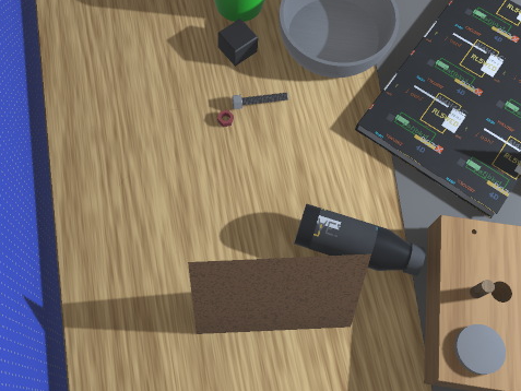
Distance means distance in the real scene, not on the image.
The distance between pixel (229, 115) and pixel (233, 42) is 8.4 cm.
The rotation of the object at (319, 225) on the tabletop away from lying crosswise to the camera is 17 deg.
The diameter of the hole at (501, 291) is 2.0 cm.
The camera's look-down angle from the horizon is 70 deg.
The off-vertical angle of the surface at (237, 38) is 90 deg.
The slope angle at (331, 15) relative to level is 0 deg.
